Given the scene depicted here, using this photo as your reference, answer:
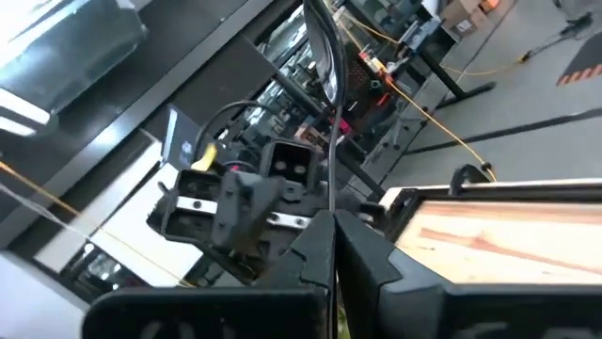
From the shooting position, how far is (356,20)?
405.9 centimetres

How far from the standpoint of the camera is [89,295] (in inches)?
111.51

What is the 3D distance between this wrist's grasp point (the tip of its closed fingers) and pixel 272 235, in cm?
15.0

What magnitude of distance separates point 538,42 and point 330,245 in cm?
358.0

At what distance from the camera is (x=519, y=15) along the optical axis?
3.567 meters

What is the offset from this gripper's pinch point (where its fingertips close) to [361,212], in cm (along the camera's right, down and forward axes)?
(4.1, 2.0, 17.6)

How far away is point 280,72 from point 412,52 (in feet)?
5.653

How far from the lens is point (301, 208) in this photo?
258 millimetres

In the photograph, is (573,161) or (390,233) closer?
(390,233)

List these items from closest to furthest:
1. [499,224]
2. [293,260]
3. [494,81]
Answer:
[293,260], [499,224], [494,81]

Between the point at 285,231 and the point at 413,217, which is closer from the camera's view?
the point at 285,231

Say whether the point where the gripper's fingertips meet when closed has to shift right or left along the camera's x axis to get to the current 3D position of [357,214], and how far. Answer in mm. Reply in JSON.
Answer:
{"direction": "right", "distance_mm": 37}

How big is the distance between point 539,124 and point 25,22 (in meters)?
3.592

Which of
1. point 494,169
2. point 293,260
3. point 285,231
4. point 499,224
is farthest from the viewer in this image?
point 494,169

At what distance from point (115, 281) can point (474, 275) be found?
3.365 metres

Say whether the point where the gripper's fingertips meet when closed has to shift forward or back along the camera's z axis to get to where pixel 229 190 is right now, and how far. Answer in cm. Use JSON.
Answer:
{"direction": "forward", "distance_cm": 11.8}

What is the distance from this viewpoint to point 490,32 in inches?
153.09

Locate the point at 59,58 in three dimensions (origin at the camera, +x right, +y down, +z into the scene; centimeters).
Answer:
(-204.6, -92.5, 249.9)

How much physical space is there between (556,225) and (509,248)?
6.5 centimetres

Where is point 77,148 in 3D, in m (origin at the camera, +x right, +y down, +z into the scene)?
(-2.189, -0.214, 2.886)

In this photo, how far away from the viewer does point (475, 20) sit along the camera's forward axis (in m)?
4.307

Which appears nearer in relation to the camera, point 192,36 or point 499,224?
point 499,224

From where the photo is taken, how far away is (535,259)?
394mm

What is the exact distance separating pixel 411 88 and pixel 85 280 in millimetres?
4122

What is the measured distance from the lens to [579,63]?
2.090 metres

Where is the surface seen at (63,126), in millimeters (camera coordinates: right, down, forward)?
(-2305, -417, 2860)

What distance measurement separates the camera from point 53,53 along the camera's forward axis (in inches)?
95.71
